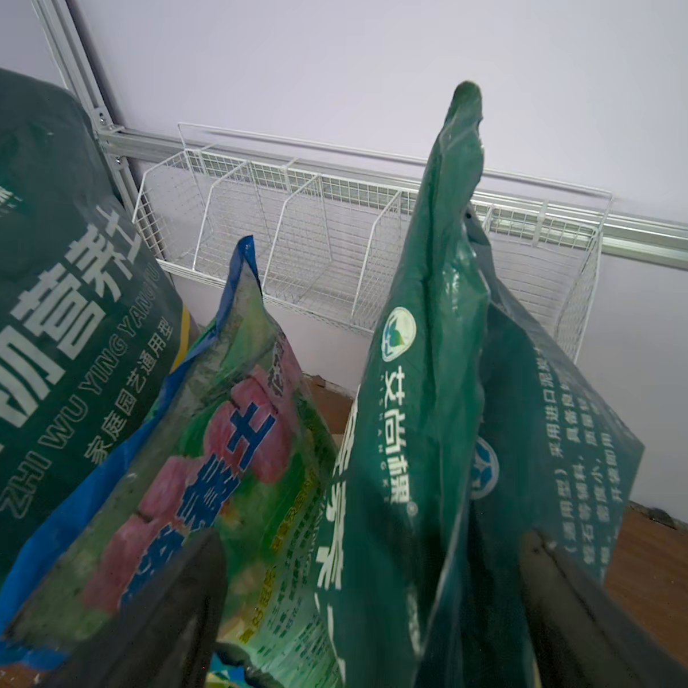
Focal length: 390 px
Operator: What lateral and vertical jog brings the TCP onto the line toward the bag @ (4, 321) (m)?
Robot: 0.151 metres to the left, 0.022 metres up
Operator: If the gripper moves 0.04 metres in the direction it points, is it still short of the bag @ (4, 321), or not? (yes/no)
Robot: Yes
